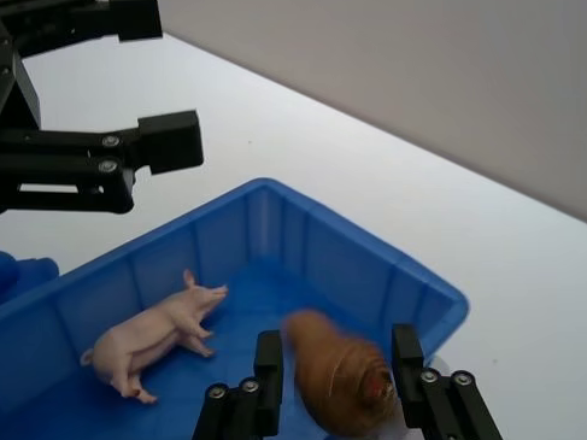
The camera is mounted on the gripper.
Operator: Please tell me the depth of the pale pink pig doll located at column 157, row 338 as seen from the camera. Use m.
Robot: 0.291
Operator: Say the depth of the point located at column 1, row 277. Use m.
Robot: 0.320
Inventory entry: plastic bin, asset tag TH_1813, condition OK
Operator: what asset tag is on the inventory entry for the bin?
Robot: The asset tag is TH_1813.
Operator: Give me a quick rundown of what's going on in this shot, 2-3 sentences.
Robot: A blue plastic bin sits on a white surface with a pink toy pig lying inside it. Black gripper fingers at the bottom are around a blurry brown rounded object over the bin, and another black gripper shows at the upper left. Part of a blue object is also visible at the left edge.
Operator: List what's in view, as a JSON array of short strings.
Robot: ["blue plastic bin", "pink toy pig", "blurry brown rounded object", "black gripper fingers at the bottom", "black gripper at the upper left", "blue object at the left edge", "white surface"]
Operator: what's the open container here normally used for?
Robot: It's normally used for holding, sorting or carrying loose items.
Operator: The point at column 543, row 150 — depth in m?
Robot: 0.455
